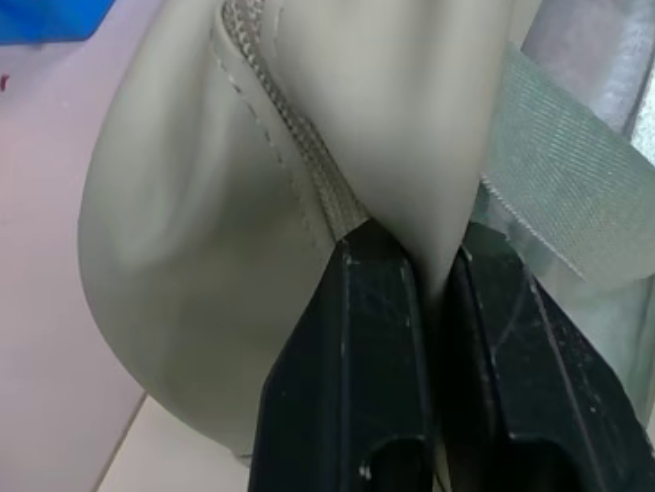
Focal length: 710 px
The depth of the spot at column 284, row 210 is 4.0in.
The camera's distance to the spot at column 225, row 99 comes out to 3.8in.
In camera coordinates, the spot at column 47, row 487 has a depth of 10.4in.
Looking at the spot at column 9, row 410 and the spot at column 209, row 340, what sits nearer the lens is the spot at column 209, row 340.
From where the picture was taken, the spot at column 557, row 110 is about 3.9in away.
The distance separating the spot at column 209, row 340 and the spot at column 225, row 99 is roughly 1.6in.
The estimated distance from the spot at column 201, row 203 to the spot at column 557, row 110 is 2.1in.
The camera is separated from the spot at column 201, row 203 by 4.0in.
